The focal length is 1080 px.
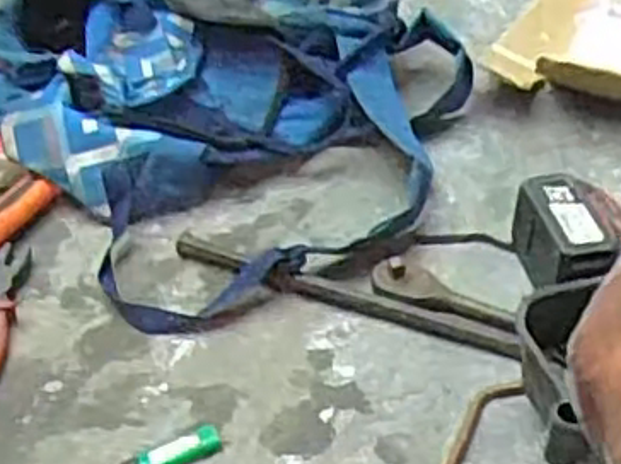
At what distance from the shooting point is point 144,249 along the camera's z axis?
101.1 centimetres

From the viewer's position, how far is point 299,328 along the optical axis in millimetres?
923

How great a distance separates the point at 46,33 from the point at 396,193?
1.316 feet

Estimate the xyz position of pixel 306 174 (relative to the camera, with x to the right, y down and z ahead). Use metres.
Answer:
(-0.004, -0.057, 1.071)

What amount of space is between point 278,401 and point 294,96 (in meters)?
0.338

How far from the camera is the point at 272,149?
1.068 m

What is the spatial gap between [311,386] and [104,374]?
0.576ft

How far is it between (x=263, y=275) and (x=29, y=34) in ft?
1.242

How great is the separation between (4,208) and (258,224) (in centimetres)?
24.0

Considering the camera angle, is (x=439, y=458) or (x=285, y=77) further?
(x=285, y=77)

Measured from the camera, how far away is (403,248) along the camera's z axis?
1004mm

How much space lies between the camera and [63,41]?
1.123m

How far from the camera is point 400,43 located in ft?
3.724

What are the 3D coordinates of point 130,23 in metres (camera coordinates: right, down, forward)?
(-0.187, -0.217, 1.119)

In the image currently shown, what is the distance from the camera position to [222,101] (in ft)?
3.474

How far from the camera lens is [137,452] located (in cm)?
84.5

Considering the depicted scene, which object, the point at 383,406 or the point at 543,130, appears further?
the point at 543,130

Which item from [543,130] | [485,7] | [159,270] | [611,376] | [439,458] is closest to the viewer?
[611,376]

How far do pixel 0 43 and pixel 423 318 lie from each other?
0.525m

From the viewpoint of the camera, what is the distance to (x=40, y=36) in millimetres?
1116

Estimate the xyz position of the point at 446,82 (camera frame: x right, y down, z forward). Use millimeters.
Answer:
(142, -156, 1130)

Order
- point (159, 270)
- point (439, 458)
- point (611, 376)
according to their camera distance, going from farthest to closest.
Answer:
point (159, 270)
point (439, 458)
point (611, 376)

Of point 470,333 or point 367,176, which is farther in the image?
point 367,176
